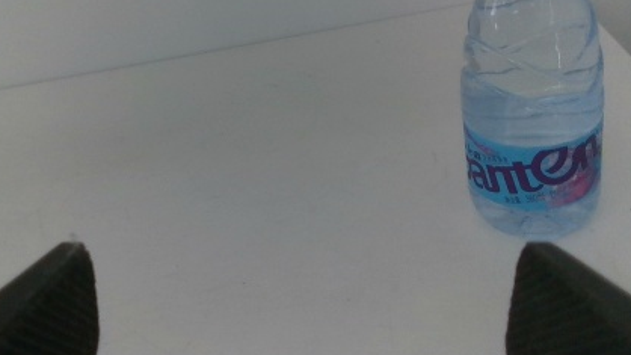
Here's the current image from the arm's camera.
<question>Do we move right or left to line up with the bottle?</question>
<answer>The answer is right.</answer>
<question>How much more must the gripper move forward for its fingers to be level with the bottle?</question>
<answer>188 mm ahead.</answer>
